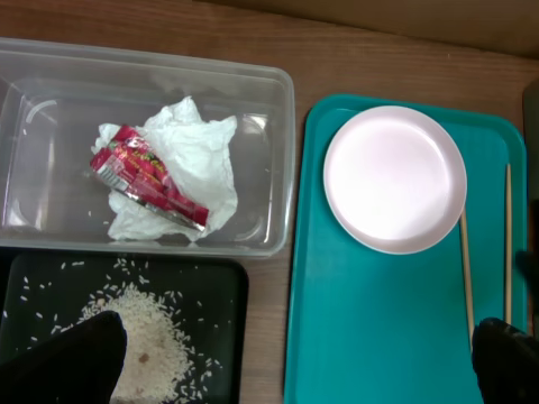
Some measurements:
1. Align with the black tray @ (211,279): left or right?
Left, no doubt.
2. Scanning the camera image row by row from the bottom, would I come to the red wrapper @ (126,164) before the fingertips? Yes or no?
No.
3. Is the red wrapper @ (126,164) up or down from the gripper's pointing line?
The gripper should go down.
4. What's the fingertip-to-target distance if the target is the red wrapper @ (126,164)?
About 34.4 cm straight-line.
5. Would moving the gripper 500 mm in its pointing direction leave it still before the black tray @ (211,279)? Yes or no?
no
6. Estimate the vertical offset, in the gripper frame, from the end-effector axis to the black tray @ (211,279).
It's 19.4 cm down in the gripper's frame.
